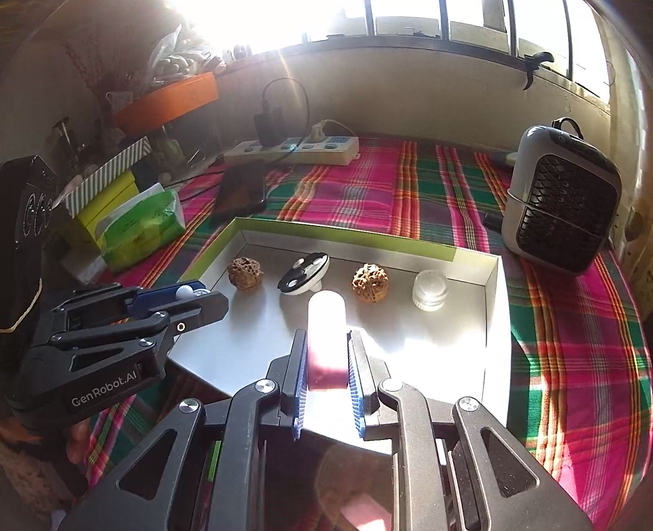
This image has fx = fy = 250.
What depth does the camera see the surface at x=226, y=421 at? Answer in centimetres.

6.4 centimetres

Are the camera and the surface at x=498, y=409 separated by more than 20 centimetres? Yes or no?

No

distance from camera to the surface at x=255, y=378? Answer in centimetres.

15.9 centimetres

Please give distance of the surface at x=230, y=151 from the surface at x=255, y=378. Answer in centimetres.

44.6 centimetres

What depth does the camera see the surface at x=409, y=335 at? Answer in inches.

6.5 inches

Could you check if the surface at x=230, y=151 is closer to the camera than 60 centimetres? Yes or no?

Yes

